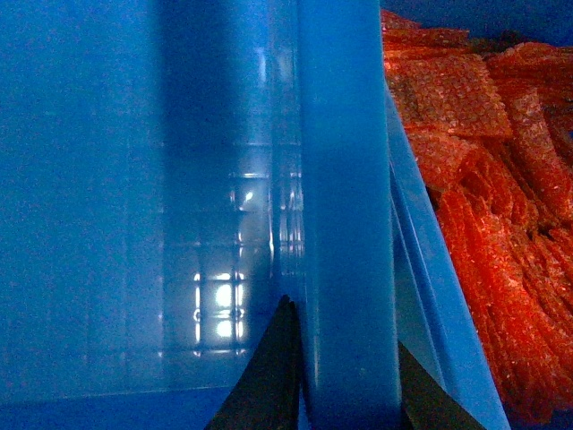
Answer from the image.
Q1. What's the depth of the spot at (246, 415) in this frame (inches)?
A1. 2.4 inches

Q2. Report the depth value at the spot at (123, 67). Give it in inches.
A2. 9.2 inches

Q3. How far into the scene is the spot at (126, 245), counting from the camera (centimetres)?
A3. 21.6 centimetres

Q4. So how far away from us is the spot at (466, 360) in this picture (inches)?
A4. 6.0 inches

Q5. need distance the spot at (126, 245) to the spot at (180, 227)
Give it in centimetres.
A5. 3.3 centimetres

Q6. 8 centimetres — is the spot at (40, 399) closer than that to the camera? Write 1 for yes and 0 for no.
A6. 0

